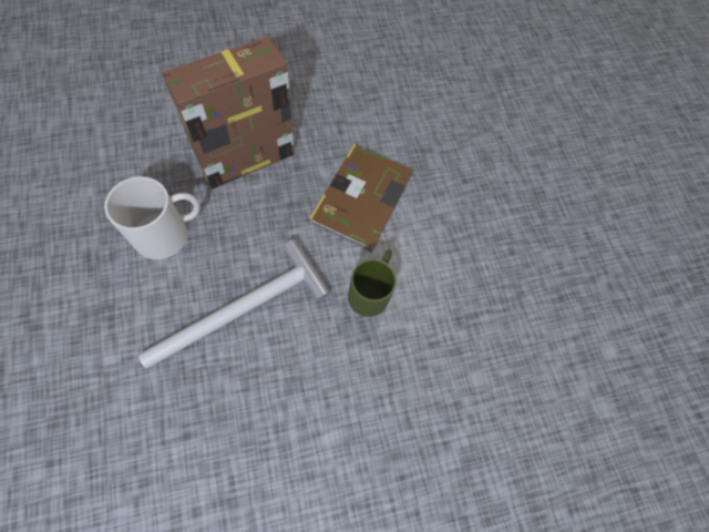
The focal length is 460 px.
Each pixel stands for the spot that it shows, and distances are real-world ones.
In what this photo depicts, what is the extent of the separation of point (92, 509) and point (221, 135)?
21.95 inches

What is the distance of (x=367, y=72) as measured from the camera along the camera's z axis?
948mm

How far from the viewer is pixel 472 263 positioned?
31.39 inches

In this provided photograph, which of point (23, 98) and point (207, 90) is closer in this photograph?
point (207, 90)

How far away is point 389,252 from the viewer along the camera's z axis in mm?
718

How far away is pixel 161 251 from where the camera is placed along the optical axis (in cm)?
73.3

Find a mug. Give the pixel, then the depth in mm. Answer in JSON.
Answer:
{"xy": [371, 286], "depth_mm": 762}

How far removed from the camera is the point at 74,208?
0.78 metres

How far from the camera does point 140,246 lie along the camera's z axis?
71.1 cm

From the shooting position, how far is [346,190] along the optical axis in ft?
2.70

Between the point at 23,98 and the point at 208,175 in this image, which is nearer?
the point at 208,175

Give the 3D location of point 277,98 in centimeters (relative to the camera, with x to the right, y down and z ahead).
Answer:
(-11.9, -25.9, 70.4)

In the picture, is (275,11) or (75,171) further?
(275,11)

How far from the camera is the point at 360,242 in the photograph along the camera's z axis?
78.5 centimetres

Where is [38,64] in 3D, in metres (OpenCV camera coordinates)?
(-0.618, -0.393, 0.891)

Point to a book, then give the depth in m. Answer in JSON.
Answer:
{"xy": [361, 196], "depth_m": 0.820}

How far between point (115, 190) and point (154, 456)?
15.38 inches

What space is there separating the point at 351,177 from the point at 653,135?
63.9 cm

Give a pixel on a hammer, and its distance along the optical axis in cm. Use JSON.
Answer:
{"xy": [243, 305], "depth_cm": 71.2}

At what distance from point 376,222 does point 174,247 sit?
1.119 feet
